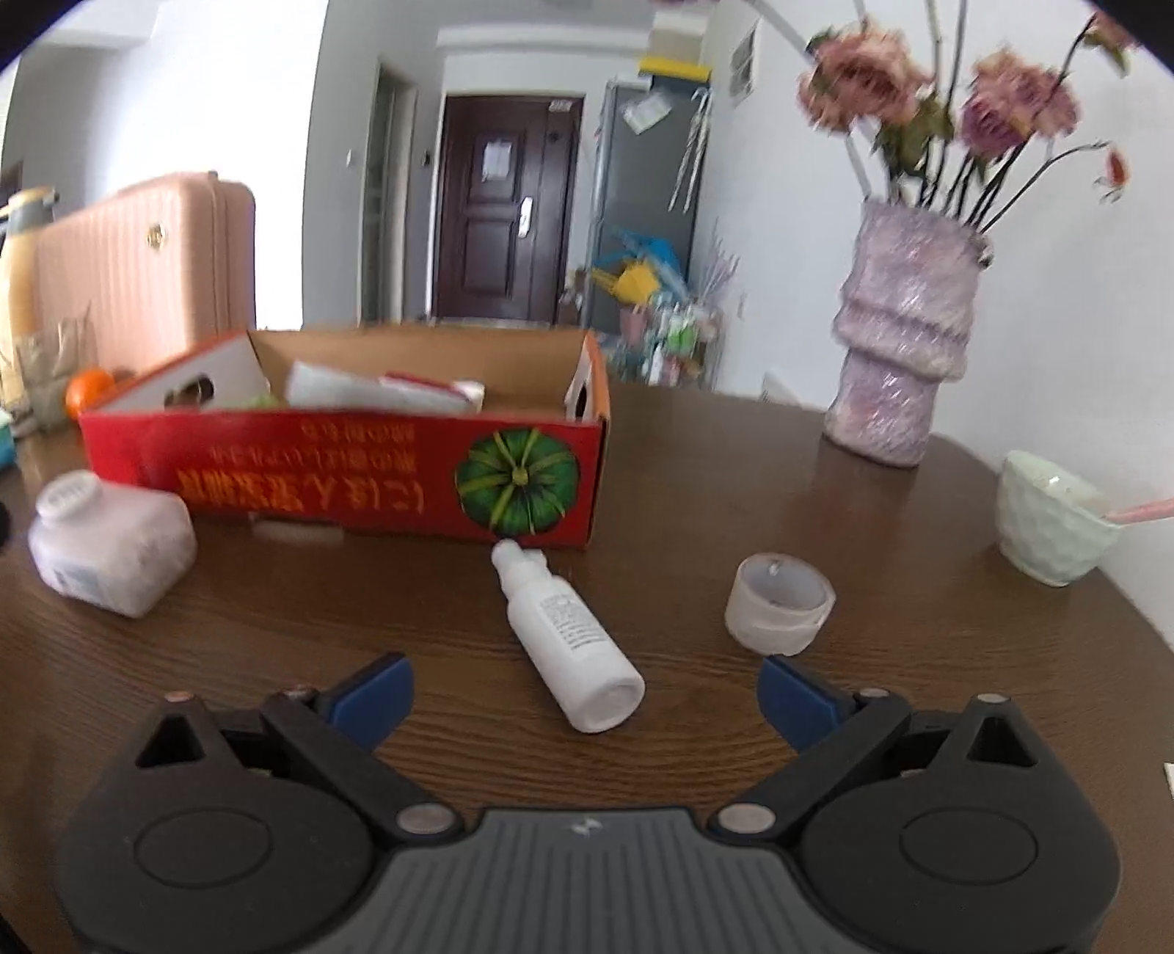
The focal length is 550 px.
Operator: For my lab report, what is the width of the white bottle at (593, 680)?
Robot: About 2.7 centimeters.
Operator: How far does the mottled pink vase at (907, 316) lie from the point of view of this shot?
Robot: About 38.2 centimeters.
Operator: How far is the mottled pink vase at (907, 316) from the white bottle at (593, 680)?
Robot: About 41.2 centimeters.
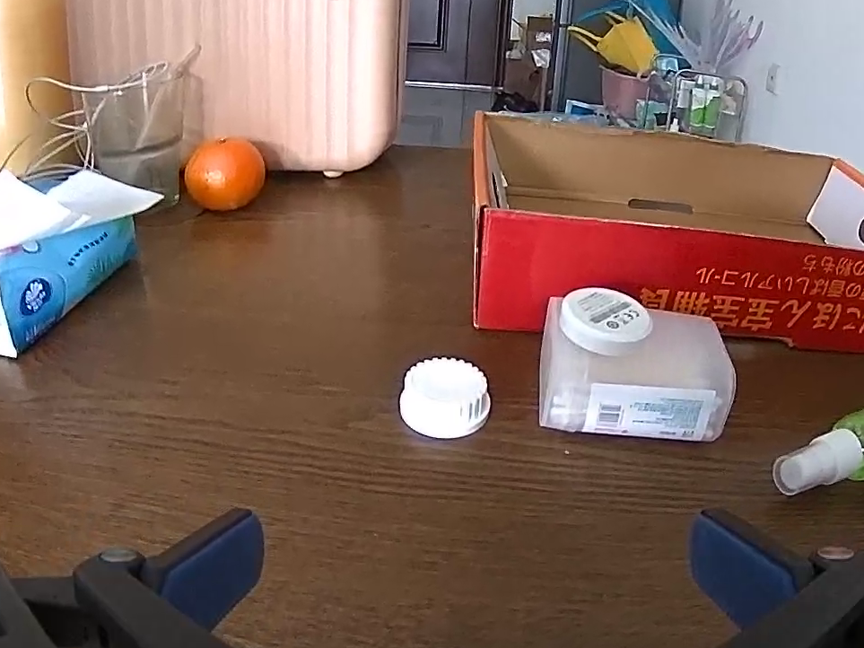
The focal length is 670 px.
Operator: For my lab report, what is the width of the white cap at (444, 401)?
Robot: About 4.0 centimeters.
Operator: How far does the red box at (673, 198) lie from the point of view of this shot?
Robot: About 55.6 centimeters.
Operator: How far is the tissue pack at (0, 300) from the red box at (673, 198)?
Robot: About 51.0 centimeters.
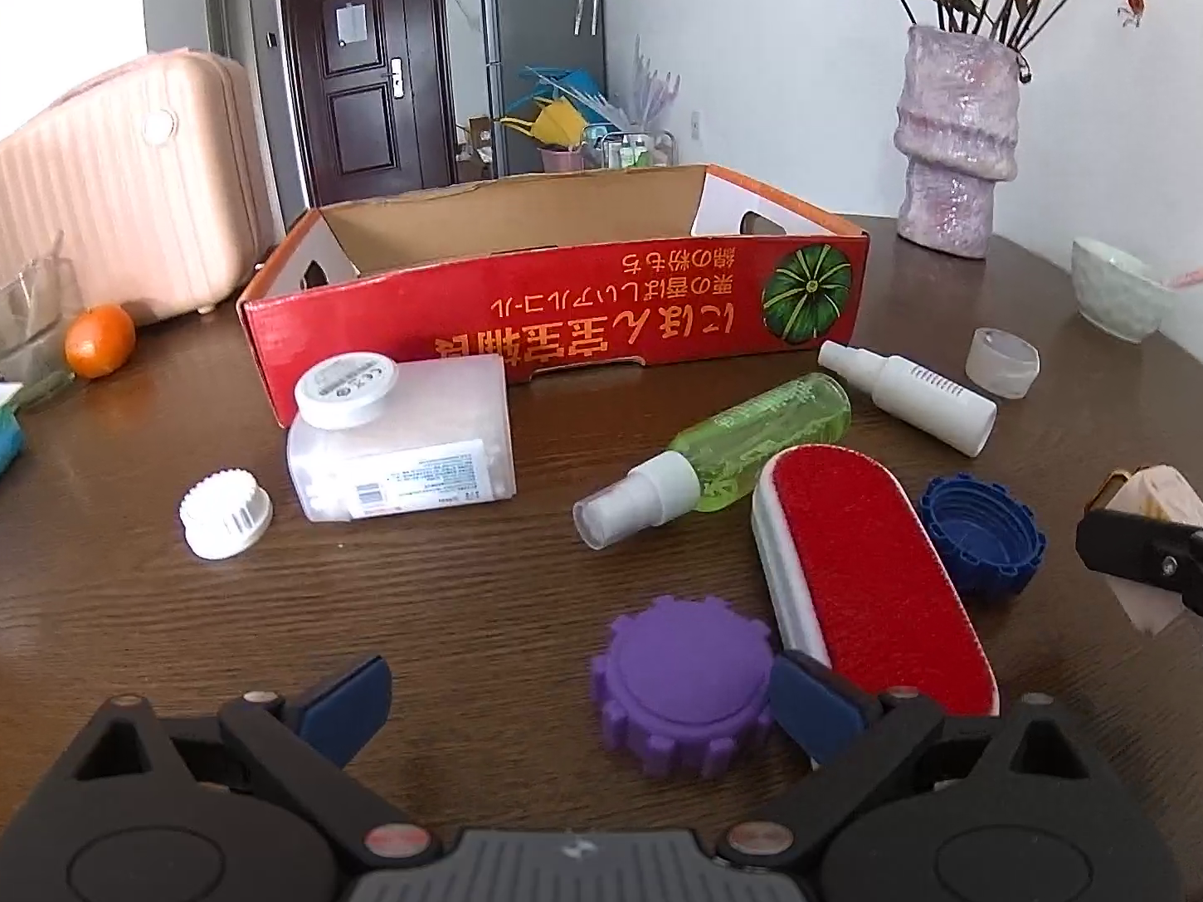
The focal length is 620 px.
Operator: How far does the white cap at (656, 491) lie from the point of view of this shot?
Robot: About 20.7 centimeters.
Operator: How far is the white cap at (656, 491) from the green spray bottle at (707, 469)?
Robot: About 2.1 centimeters.
